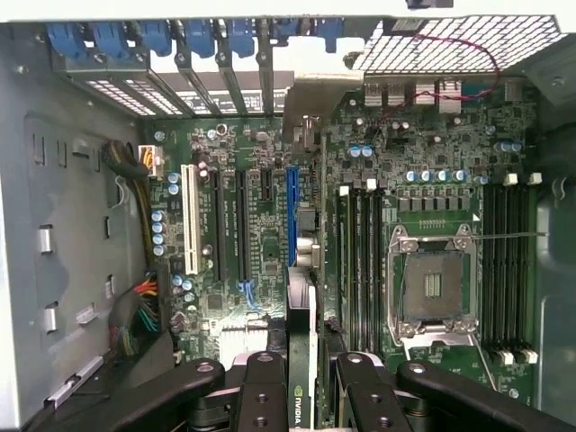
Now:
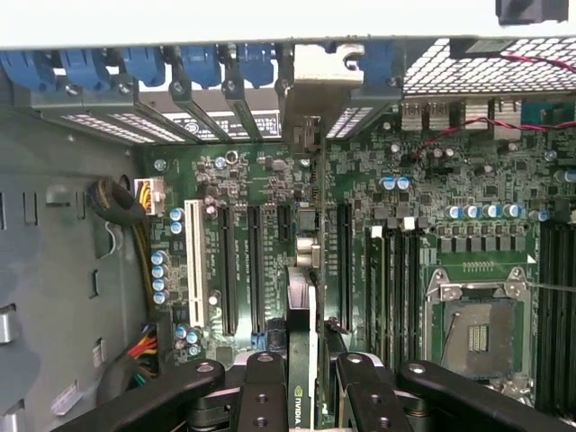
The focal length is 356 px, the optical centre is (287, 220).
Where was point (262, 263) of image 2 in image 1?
[247, 220]
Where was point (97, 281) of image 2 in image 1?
[108, 226]
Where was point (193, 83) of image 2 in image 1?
[193, 53]
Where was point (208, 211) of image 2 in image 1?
[201, 174]
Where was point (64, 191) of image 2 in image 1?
[85, 145]
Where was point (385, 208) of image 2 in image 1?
[353, 173]
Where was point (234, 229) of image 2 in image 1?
[223, 191]
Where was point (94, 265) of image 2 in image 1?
[106, 213]
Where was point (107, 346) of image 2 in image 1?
[116, 282]
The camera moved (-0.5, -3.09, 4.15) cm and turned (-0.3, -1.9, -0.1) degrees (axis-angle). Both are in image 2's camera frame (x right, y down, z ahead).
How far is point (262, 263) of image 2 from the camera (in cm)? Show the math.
In image 1: (247, 220)
Lens distortion: small
Corrected for the turn = (247, 220) rotated by (0.3, 1.9, 0.1) degrees = (259, 218)
Shift in y = 218 - 263 = -45 px
Pixels from centre = 218 - 220 = -2 px
Depth = (focal length * move down - pixels from centre * move ahead) / shift = (356 * (-3.09) - (-2) * 4.15) / (-45) = (-1100.04 - (-8.3)) / (-45) = -1091.74 / (-45) = 24.3 cm
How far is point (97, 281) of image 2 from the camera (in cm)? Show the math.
In image 1: (108, 226)
Lens distortion: small
Corrected for the turn = (108, 226) rotated by (0.3, 1.9, 0.1) degrees = (123, 224)
Shift in y = 224 - 281 = -57 px
Pixels from centre = 224 - 220 = 4 px
Depth = (focal length * move down - pixels from centre * move ahead) / shift = (356 * (-3.09) - 4 * 4.15) / (-57) = (-1100.04 - 16.6) / (-57) = -1116.64 / (-57) = 19.6 cm
